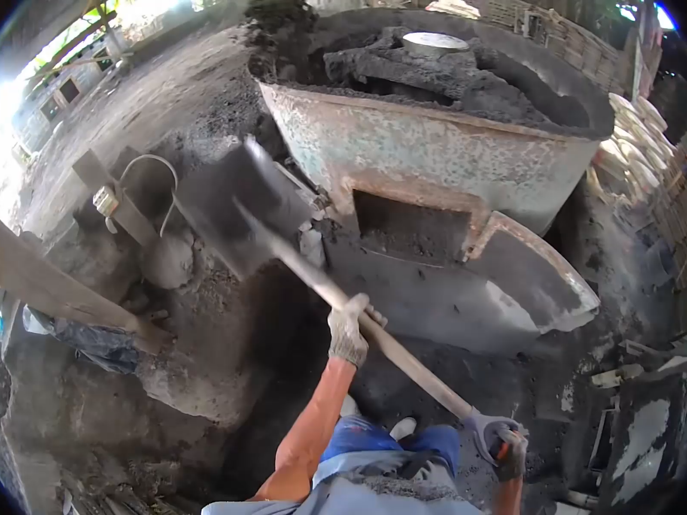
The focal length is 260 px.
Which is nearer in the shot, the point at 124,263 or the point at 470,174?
the point at 470,174

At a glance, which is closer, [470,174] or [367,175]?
[470,174]

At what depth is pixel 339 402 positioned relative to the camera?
0.403 meters

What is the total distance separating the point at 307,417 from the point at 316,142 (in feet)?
2.116

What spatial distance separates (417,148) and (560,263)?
477mm

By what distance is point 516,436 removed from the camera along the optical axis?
0.380 m

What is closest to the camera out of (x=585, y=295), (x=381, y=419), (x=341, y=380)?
(x=341, y=380)

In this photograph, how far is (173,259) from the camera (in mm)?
770

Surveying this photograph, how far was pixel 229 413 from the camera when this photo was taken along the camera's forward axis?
38.25 inches

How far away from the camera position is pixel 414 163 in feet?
1.824

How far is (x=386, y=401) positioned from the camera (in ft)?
3.933

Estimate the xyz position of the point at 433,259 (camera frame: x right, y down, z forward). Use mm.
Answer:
(324, 7, 917)

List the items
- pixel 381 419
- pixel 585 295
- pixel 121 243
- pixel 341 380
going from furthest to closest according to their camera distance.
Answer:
pixel 381 419, pixel 121 243, pixel 585 295, pixel 341 380

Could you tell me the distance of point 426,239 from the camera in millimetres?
904

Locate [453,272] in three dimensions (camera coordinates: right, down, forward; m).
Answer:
(0.403, 0.053, 0.906)

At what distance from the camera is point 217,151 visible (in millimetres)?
820

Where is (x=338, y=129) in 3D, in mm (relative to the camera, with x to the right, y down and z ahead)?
(-12, -302, 571)

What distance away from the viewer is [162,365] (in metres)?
0.724

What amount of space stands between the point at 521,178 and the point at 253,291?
0.983 meters

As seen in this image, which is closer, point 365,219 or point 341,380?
point 341,380

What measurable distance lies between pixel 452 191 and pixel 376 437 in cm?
67.7

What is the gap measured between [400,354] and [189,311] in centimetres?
73.2

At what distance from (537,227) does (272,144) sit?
3.282ft
